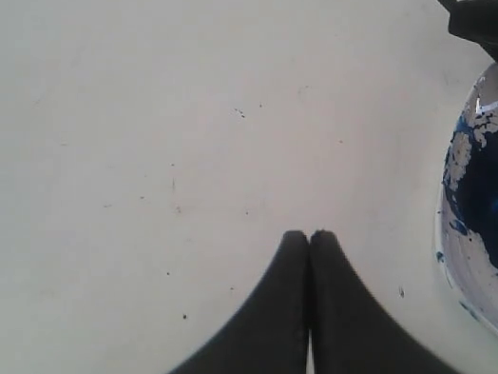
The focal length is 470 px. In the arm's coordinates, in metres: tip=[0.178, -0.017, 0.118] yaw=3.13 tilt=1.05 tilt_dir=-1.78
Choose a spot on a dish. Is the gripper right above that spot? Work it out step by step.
Dish: pixel (471, 266)
Where the gripper would land: (220, 370)
Gap right in the image ~ 0.130 m
Gap up in the image ~ 0.057 m
Image right, in the arm's axes = (cos(yaw), sin(yaw)) = (cos(3.13), sin(3.13)) = (-1.000, 0.012)
Image up, in the arm's axes = (-sin(yaw), cos(yaw)) = (-0.012, -1.000)
Move = gap right * image right + gap up * image up = 0.130 * (-1.000, 0.012) + 0.057 * (-0.012, -1.000) = (-0.131, -0.055) m
Goal = tip + move = (0.178, -0.017) + (-0.131, -0.055) = (0.047, -0.072) m
Length of the move = sqrt((-0.131)**2 + (-0.055)**2) = 0.142 m
Lined up (within 0.02 m)? 0.142 >= 0.02, so no
